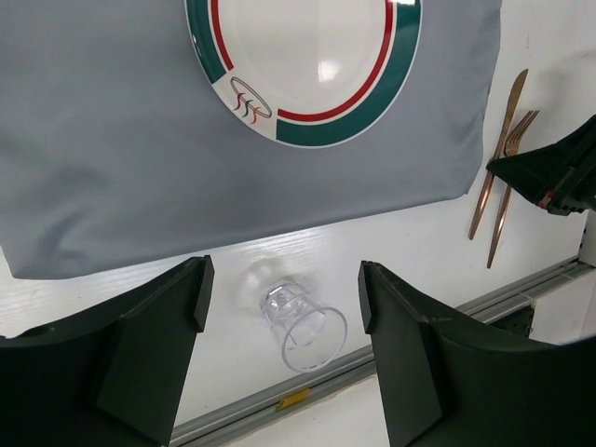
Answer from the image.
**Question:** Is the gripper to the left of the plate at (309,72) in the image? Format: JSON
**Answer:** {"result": true}

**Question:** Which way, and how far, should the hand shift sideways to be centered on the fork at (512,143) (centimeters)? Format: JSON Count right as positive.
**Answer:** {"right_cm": 27.2}

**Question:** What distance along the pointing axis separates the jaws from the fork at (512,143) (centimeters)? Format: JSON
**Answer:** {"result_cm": 28.9}

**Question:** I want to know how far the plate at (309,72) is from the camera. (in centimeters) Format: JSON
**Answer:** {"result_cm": 29.8}

